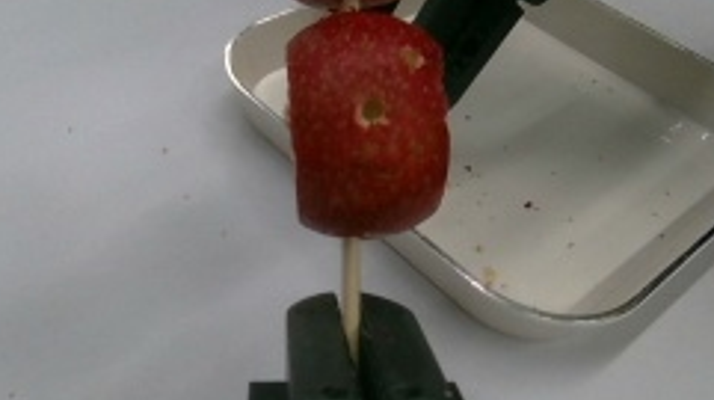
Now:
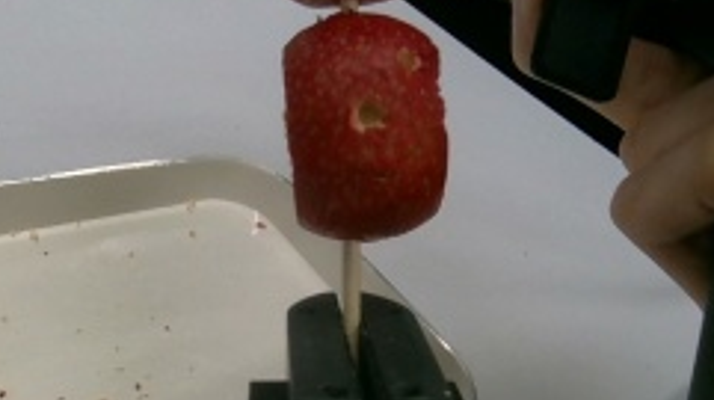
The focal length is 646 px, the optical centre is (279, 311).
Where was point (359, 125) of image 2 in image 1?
moved
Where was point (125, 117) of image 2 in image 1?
out of view
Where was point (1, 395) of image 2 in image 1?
hidden
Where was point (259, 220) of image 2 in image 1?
hidden
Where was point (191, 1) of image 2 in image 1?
out of view
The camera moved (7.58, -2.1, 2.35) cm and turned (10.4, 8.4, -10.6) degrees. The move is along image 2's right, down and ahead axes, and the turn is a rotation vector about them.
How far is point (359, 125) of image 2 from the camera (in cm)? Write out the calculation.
Same point in image 1: it moved, so can't triangulate
Depth by eye ≈ 8.2 cm
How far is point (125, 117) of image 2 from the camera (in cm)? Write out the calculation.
Same point in image 1: out of view, so can't triangulate
Depth by eye ≈ 30.2 cm
